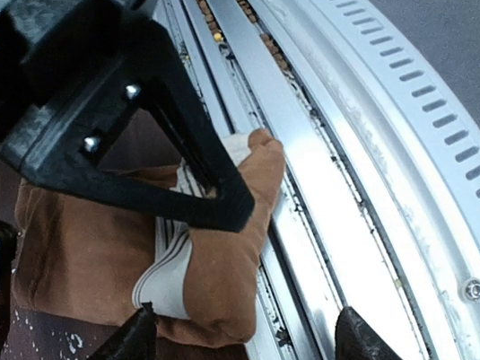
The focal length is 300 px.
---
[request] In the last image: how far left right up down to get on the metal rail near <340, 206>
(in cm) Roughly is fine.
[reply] right by 5 and up by 1
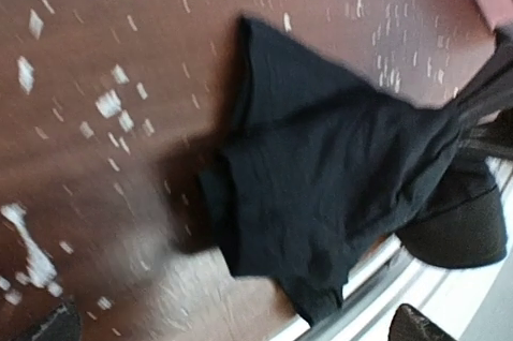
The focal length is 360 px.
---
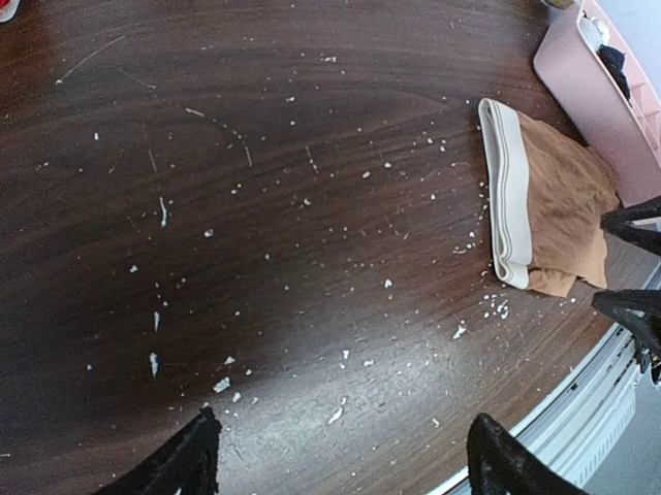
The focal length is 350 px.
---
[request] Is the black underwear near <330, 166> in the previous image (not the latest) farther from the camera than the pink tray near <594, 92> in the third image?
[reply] No.
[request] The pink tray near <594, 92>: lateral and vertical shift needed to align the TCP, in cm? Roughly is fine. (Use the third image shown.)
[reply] right by 28 and up by 13
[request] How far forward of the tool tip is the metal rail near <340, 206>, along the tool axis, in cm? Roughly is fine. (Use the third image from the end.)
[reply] 6
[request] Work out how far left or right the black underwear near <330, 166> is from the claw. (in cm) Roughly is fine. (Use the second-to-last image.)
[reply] right by 4
